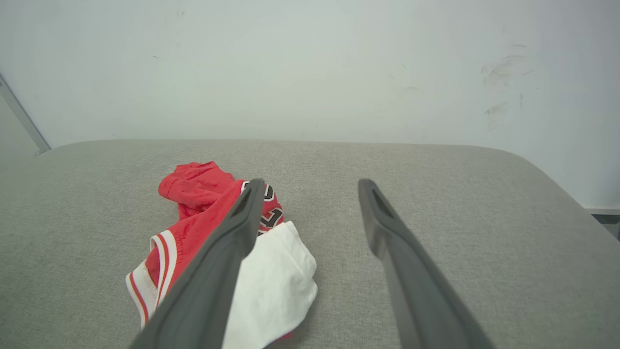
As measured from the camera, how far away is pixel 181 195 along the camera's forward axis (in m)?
0.29

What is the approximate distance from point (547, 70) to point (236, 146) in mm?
715

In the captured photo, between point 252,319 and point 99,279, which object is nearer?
point 252,319

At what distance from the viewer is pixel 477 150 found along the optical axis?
0.47 meters

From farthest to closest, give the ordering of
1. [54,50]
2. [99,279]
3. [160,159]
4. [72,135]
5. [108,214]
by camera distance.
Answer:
1. [72,135]
2. [54,50]
3. [160,159]
4. [108,214]
5. [99,279]

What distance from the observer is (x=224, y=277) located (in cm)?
6.8

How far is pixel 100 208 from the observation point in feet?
1.11

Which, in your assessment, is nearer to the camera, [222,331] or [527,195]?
[222,331]

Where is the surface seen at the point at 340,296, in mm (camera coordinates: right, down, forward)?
(31, 119, 224)

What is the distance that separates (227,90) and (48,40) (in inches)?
21.25

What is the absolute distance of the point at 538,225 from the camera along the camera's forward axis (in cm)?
28.6

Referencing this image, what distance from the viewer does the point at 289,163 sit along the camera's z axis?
417 mm

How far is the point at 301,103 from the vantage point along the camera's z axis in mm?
628

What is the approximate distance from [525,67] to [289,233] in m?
0.66

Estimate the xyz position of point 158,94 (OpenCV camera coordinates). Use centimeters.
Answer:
(-42.6, -21.8, 66.6)

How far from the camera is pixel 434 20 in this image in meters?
0.50

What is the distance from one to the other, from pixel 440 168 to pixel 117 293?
18.28 inches

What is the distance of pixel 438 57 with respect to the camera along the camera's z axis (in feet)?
1.74

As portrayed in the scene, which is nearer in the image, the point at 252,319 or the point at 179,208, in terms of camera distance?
the point at 252,319

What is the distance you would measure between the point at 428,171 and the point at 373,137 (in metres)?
0.28

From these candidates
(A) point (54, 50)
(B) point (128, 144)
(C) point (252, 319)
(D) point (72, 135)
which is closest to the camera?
(C) point (252, 319)

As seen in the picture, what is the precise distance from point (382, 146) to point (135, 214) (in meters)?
0.43

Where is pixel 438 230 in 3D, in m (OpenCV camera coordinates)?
(0.157, 0.071, 0.284)
